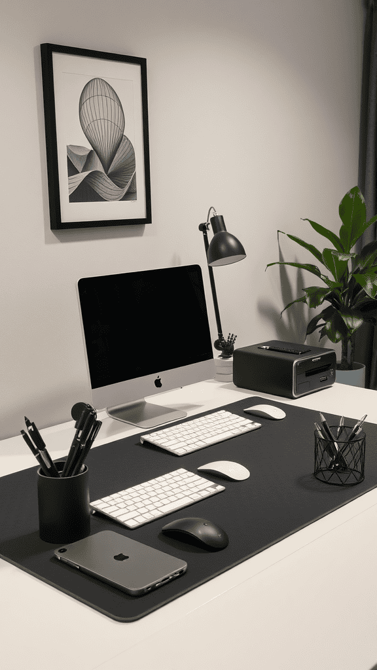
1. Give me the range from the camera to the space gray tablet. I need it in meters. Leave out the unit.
1.67
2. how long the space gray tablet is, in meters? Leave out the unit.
0.21
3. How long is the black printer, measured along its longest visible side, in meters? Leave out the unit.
0.26
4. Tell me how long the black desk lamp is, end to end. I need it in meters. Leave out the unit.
0.38
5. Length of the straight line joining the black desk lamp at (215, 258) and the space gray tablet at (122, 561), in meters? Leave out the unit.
1.02
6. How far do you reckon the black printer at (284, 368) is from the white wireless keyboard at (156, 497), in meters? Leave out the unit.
0.73
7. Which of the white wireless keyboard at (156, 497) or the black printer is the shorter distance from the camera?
white wireless keyboard
